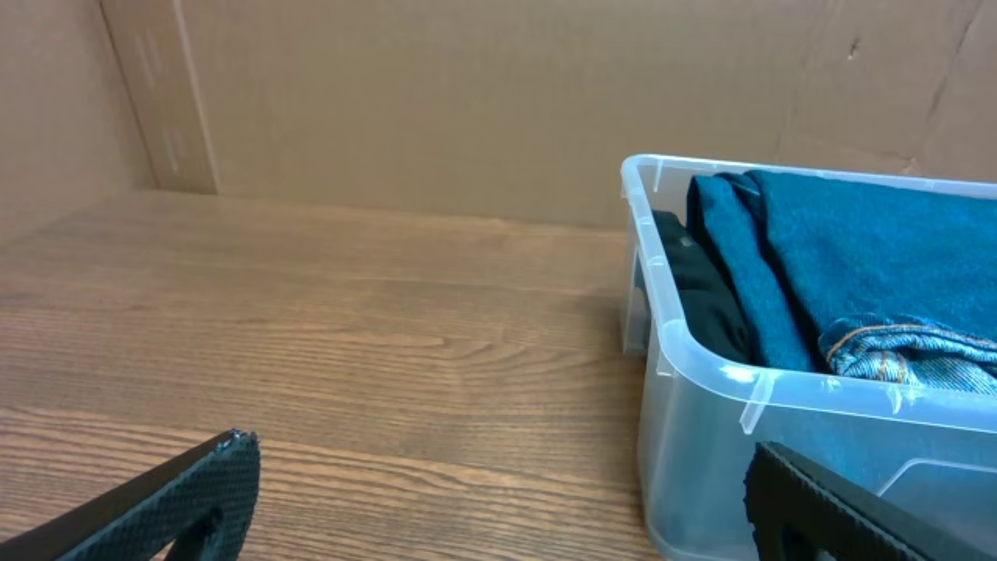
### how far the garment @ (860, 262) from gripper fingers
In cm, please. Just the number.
27

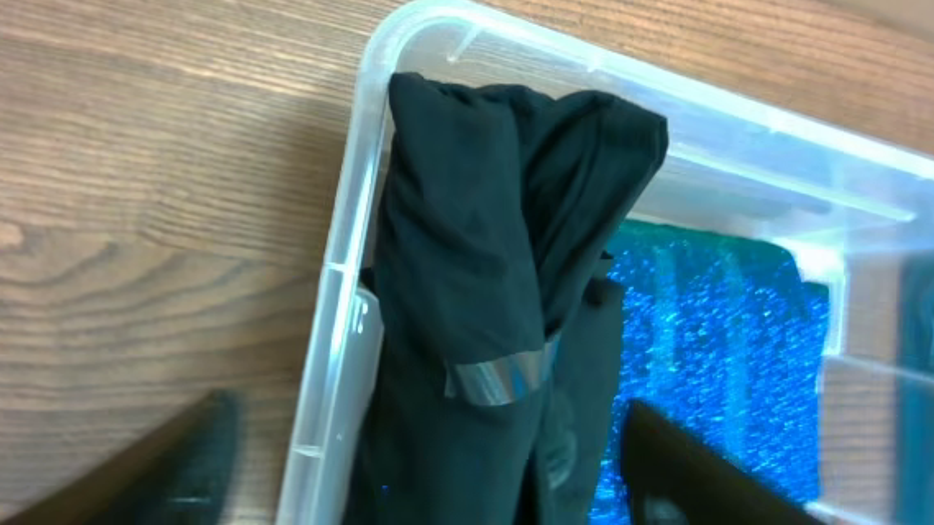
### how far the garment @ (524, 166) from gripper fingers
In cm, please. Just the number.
10

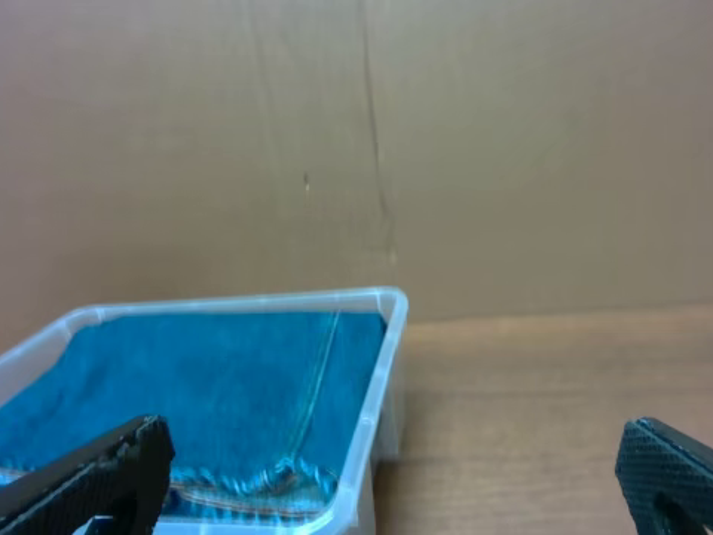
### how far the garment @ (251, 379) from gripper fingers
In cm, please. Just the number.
32

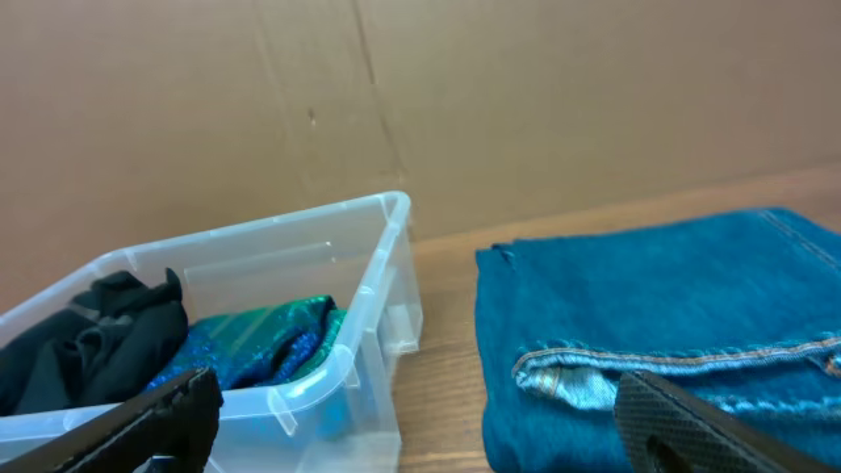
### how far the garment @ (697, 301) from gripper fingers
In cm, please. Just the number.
29

